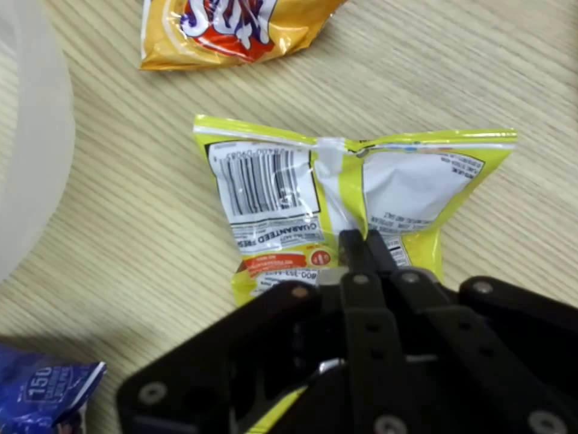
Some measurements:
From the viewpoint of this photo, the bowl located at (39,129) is 14.8 cm away.
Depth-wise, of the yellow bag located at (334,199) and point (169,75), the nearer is the yellow bag located at (334,199).
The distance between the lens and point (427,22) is 22.2 cm.
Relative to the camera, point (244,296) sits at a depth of 19.5 cm.
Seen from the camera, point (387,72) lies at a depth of 22.4 cm.
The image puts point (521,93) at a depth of 22.0 cm.
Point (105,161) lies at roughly 23.5 cm from the camera.
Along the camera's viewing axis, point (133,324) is 23.6 cm out.
